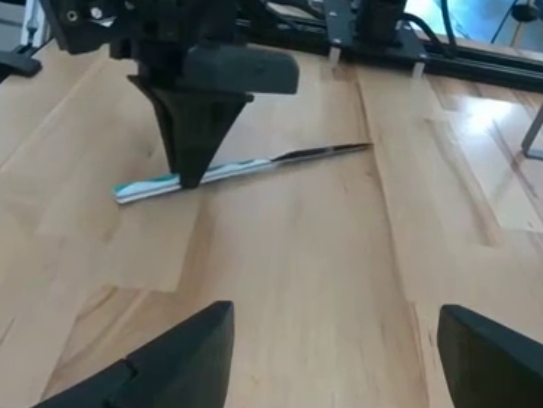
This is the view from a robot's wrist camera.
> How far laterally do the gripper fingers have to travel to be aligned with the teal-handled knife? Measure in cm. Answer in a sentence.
The off-center distance of the teal-handled knife from the gripper centerline is 11.2 centimeters left.
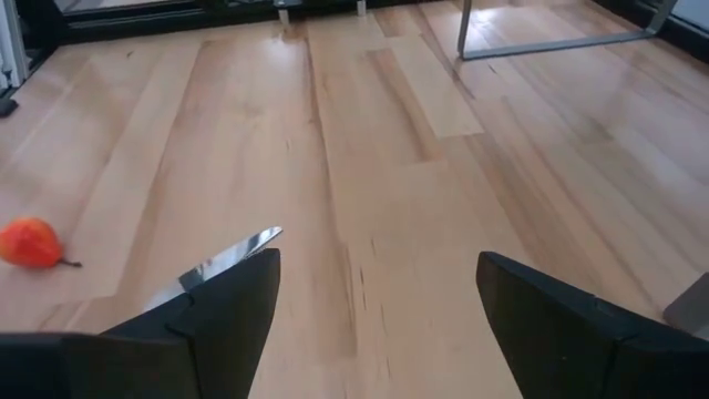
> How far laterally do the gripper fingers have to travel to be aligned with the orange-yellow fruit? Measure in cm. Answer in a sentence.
The off-center distance of the orange-yellow fruit from the gripper centerline is 21.3 centimeters left.
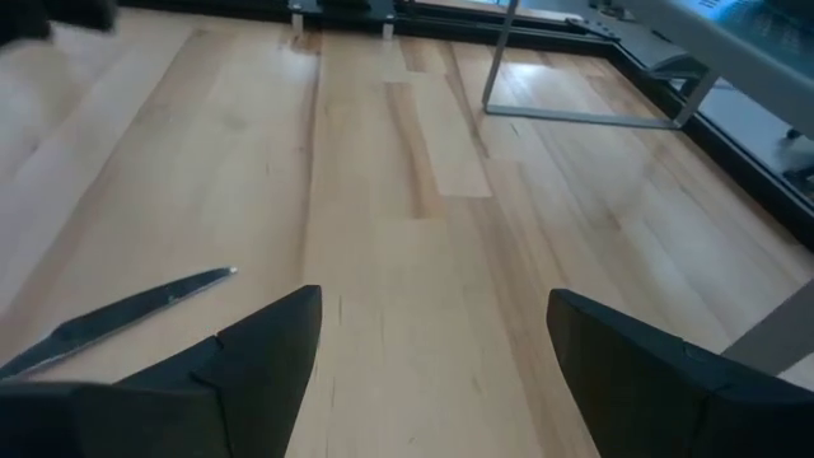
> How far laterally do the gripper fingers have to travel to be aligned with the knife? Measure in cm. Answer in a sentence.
The off-center distance of the knife from the gripper centerline is 16.1 centimeters left.
